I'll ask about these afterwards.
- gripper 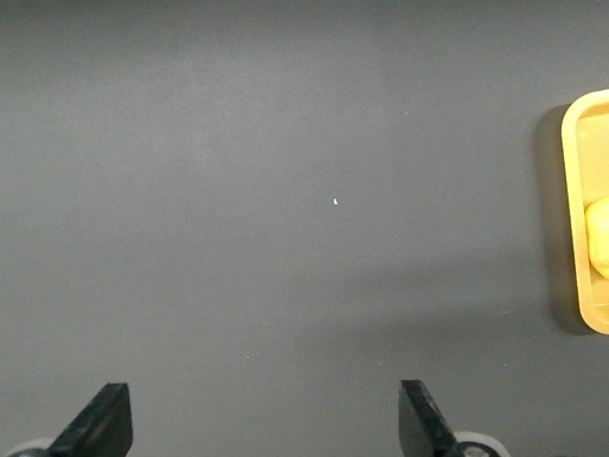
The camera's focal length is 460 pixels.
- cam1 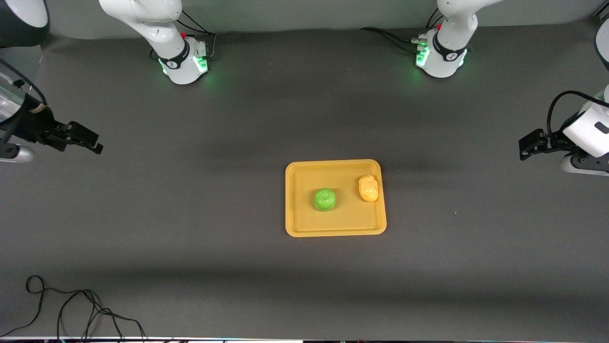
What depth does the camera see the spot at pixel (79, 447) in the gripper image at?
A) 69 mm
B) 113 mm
B) 113 mm
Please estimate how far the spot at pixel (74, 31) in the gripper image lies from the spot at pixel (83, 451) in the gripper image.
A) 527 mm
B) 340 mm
A) 527 mm
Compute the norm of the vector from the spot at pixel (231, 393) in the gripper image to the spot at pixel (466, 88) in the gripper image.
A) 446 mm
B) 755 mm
A) 446 mm
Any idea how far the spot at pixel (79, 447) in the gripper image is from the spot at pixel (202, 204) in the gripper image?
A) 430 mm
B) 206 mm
A) 430 mm
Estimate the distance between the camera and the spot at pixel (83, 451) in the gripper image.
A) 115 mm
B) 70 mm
A) 115 mm
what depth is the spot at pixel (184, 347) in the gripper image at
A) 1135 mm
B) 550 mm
B) 550 mm
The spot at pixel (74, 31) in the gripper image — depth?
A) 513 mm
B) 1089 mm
A) 513 mm
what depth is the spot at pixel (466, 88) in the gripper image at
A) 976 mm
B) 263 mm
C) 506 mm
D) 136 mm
C) 506 mm
